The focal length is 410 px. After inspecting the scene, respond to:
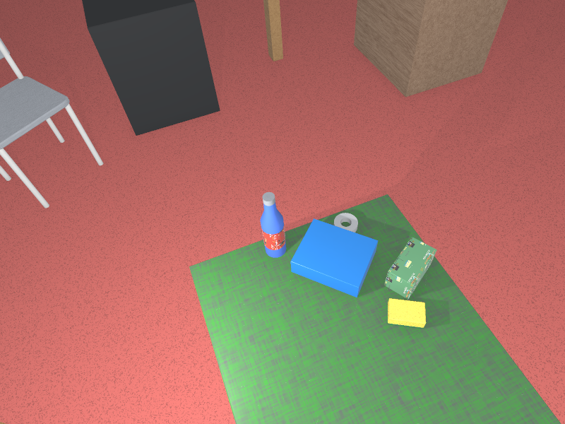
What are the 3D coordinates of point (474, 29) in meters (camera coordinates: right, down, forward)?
(1.140, -1.085, 2.427)

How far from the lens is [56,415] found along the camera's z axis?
157.7cm

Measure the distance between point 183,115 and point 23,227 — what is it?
1104 mm

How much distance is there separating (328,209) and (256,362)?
1234 mm

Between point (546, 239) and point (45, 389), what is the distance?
228.5 centimetres

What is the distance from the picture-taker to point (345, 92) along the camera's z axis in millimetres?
2706

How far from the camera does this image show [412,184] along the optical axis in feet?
7.155

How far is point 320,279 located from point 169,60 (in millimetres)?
1753

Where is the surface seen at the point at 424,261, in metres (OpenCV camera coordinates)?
(0.356, 0.123, 1.027)

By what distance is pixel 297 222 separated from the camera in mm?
2073

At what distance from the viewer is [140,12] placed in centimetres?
207.9

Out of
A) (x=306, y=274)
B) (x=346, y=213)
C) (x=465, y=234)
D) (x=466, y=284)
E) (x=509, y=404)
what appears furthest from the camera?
(x=465, y=234)

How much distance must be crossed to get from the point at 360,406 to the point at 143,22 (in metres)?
2.040

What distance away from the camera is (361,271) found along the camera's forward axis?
41.00 inches

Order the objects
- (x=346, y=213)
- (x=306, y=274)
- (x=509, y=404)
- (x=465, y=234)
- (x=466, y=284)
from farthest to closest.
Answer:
(x=465, y=234) > (x=466, y=284) > (x=346, y=213) > (x=306, y=274) > (x=509, y=404)

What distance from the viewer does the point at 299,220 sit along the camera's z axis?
6.826 feet

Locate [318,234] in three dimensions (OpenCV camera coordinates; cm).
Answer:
(9.8, 6.1, 112.1)

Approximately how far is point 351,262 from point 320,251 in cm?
8.4

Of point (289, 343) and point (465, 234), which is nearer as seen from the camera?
point (289, 343)

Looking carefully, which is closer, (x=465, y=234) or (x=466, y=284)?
(x=466, y=284)

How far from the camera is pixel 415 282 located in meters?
0.993

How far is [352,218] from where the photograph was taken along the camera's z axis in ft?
3.909
